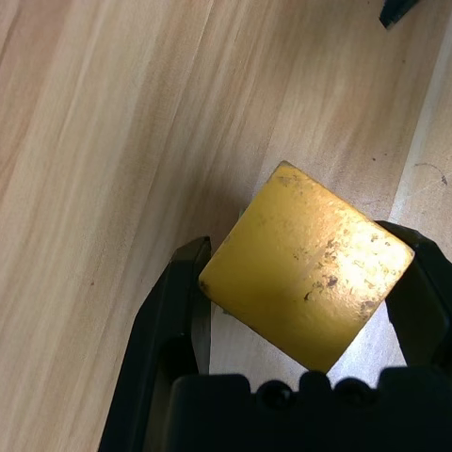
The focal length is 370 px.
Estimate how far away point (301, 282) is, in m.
0.092
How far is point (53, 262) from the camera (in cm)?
21.5
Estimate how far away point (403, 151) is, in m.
0.219
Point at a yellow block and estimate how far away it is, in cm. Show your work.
Pixel: (304, 268)
Endpoints: (238, 222), (370, 316)
Apparent size = sqrt((370 - 238)**2 + (316 - 222)**2) = 162 px
Real size ~ 4.0 cm
Depth = focal length * real size / apparent size = 370 * 4.0 / 162 = 9.1 cm
